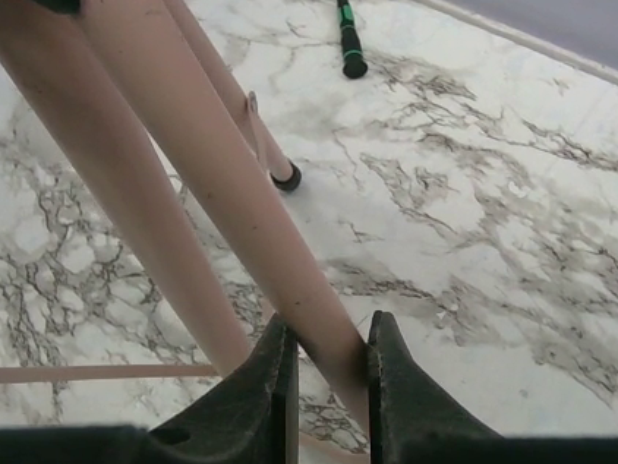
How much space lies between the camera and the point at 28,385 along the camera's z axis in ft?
1.180

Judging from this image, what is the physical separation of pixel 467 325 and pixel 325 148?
17.0cm

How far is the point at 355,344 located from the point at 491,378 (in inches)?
8.40

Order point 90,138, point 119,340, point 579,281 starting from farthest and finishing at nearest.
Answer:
point 119,340 → point 579,281 → point 90,138

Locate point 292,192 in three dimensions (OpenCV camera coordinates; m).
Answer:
(-0.011, -0.028, 0.410)

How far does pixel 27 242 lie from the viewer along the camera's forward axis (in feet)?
1.379

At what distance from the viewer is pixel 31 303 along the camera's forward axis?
1.286 feet

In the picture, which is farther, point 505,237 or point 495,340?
point 505,237

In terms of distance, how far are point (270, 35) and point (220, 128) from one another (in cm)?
43.3

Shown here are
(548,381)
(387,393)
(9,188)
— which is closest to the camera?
(387,393)

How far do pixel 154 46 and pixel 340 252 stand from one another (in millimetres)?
290

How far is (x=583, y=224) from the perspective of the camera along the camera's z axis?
0.360 meters

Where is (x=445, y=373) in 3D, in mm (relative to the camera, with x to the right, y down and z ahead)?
(79, 82, 322)

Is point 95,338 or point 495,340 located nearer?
point 495,340

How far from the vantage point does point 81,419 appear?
0.342 metres

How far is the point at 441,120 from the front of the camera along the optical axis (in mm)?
425

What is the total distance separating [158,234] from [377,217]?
24.3 centimetres

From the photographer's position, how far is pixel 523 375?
31.4 centimetres

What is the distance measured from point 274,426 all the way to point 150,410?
0.285 m

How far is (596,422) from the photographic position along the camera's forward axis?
0.963 feet

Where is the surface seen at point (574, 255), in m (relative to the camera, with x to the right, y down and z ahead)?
(0.169, 0.015, 0.349)

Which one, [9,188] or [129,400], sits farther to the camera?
[9,188]

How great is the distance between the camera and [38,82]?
12.0 centimetres
